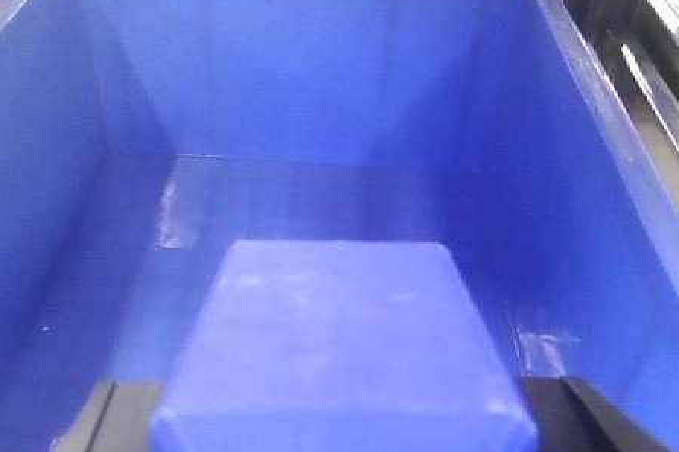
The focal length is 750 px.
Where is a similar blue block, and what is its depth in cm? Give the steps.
Position in the image: (346, 437)
Endpoints: (151, 429), (533, 429)
Apparent size = 533 - 151 = 382 px
Physical size: about 3.7 cm
Depth = focal length * physical size / apparent size = 750 * 3.7 / 382 = 7.3 cm
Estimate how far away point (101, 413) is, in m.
0.10
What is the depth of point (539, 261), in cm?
45.7
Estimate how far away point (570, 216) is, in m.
0.41
